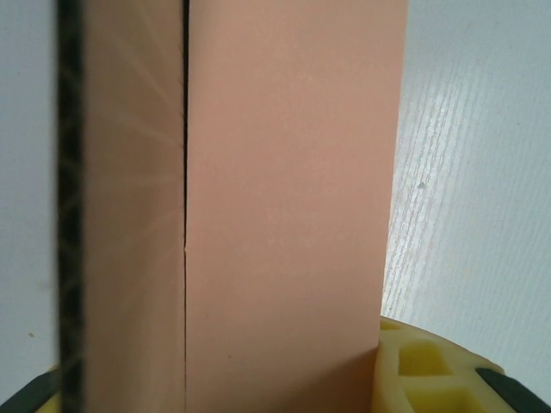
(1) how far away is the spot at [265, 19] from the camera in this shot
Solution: 63 mm
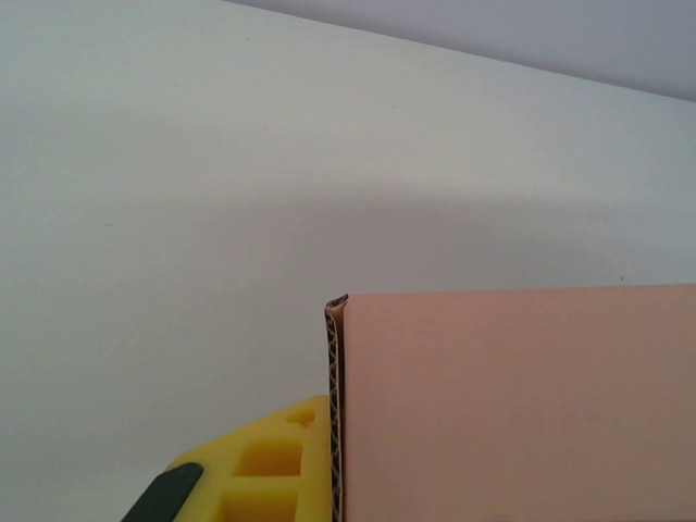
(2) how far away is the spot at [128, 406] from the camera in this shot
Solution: 186 mm
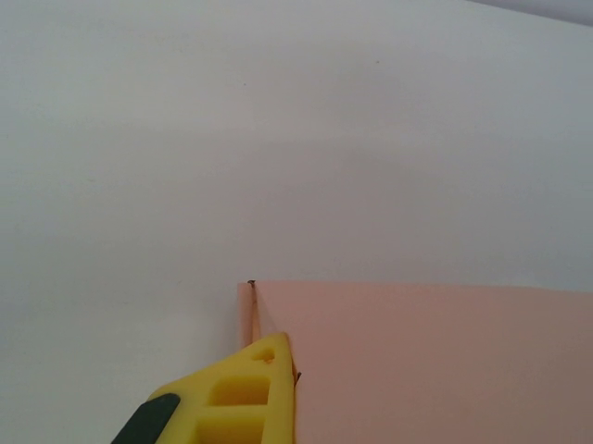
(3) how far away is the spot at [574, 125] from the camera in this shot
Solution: 323 mm
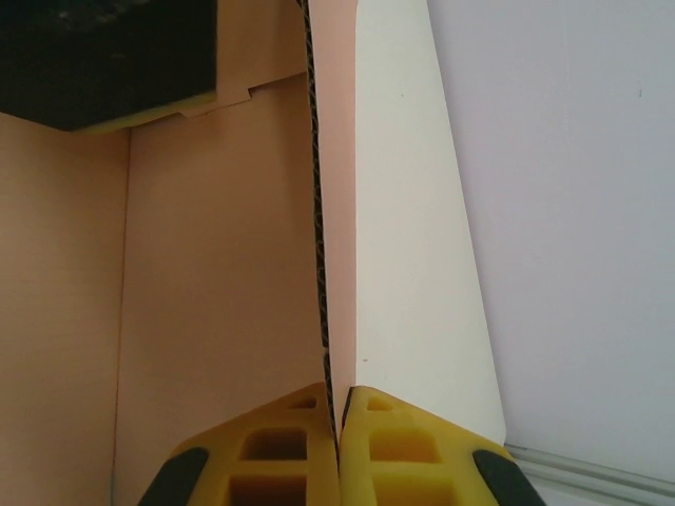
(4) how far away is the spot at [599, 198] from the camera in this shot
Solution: 426 mm
